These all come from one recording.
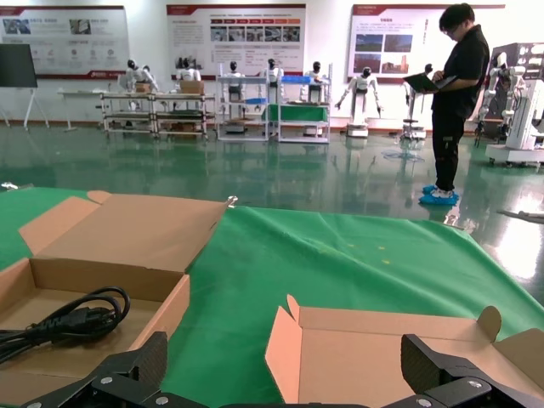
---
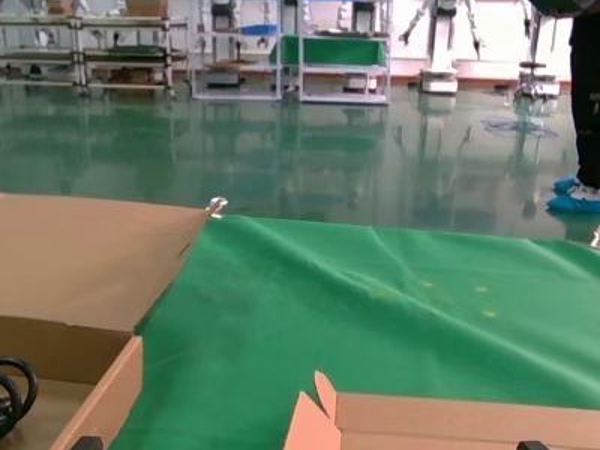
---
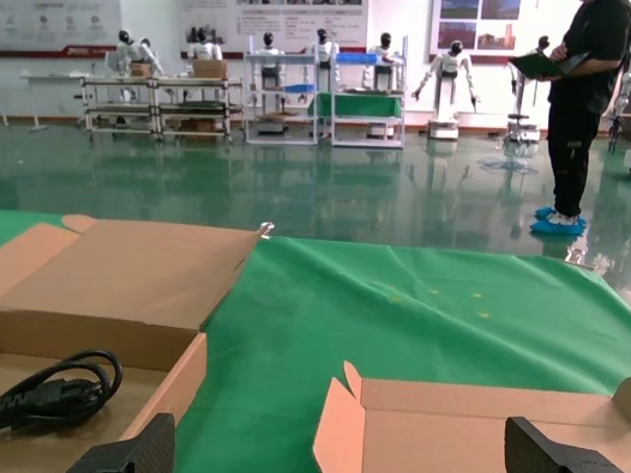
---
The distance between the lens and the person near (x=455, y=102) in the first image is 231 cm.
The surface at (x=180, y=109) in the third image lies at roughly 506 cm from the camera.
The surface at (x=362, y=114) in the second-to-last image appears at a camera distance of 454 cm.
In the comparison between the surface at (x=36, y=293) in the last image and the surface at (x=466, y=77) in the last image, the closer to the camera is the surface at (x=36, y=293) in the last image.
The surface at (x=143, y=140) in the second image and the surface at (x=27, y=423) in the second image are 350 cm apart.
